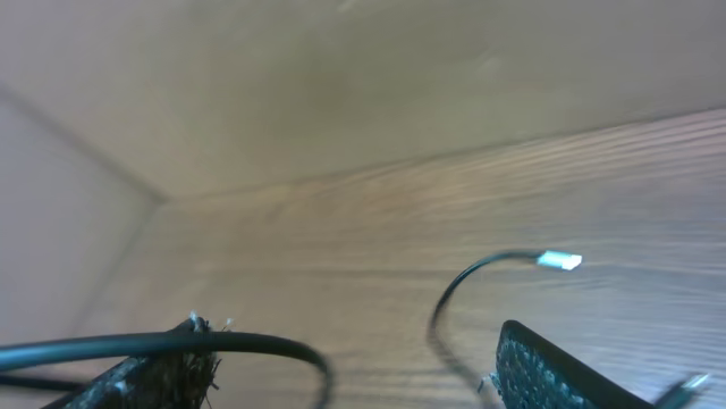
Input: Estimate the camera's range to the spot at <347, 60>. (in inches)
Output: approximately 15.9 in
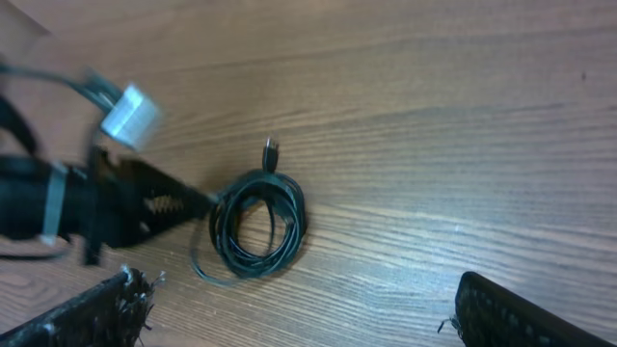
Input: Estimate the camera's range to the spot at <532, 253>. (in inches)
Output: approximately 10.0 in
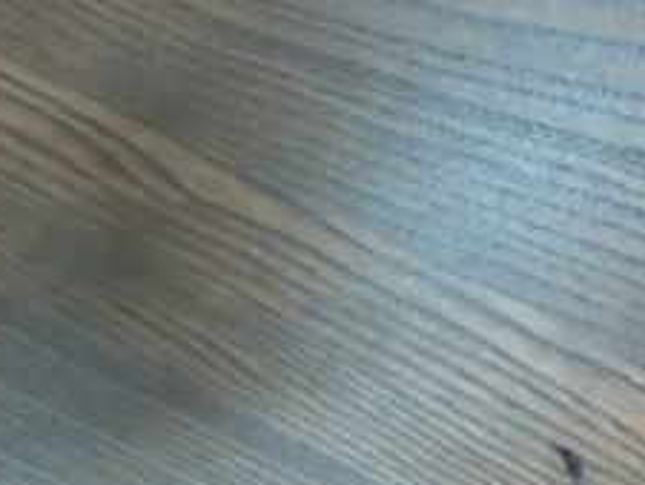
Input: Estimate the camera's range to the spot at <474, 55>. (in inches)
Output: approximately 11.7 in
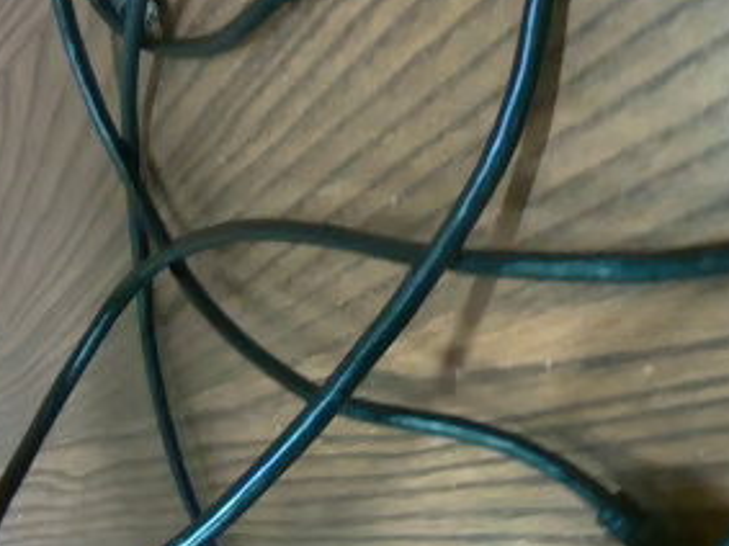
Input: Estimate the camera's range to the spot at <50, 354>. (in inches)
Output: approximately 13.0 in
